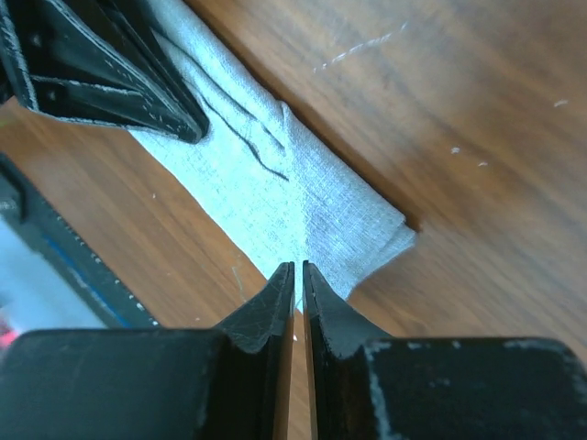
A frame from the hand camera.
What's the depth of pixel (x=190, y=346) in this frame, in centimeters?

3.3 centimeters, roughly.

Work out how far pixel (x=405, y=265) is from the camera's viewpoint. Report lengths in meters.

Maybe 0.186 meters.

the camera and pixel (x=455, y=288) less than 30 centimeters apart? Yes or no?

yes

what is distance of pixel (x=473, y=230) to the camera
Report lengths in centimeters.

It's roughly 15.9 centimeters from the lens.

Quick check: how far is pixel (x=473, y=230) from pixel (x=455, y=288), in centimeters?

Best guess: 3.4 centimeters.

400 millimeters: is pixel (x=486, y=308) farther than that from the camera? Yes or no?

no

